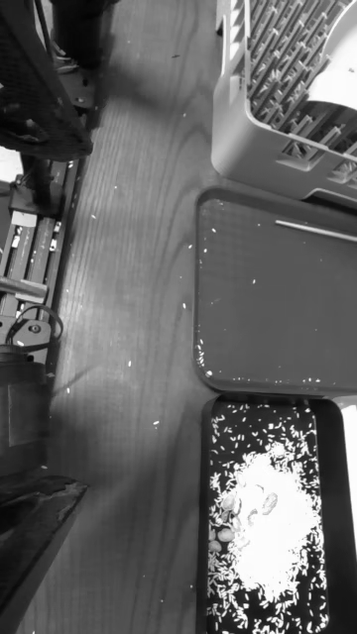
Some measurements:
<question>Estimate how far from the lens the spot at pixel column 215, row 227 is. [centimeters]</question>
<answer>47.2 centimetres.</answer>
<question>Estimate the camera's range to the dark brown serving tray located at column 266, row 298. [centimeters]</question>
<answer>46.4 centimetres.</answer>
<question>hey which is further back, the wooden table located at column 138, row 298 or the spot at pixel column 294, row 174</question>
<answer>The spot at pixel column 294, row 174.</answer>
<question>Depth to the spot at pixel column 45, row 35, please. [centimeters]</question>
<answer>41.0 centimetres.</answer>
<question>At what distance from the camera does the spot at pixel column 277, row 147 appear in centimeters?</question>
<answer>45.0 centimetres.</answer>
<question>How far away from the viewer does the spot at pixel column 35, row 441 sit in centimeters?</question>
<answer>20.0 centimetres.</answer>
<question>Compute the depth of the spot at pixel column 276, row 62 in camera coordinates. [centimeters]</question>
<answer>56.7 centimetres.</answer>
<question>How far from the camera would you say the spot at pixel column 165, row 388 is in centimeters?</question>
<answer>38.2 centimetres.</answer>
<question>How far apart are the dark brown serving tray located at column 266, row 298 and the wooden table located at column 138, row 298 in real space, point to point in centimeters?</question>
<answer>18.7 centimetres.</answer>
